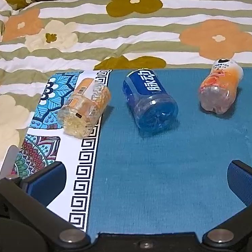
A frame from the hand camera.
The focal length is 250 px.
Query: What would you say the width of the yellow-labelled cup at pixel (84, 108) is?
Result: 2.2 inches
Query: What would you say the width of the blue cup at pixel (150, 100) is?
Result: 2.4 inches
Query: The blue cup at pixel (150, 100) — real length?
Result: 4.1 inches
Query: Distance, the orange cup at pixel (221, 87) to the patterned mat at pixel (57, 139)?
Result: 10.6 inches
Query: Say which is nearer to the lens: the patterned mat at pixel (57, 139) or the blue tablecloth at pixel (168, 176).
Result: the blue tablecloth
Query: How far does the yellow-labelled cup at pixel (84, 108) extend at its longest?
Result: 4.0 inches
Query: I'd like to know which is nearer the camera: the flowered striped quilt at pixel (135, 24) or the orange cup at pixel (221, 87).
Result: the orange cup
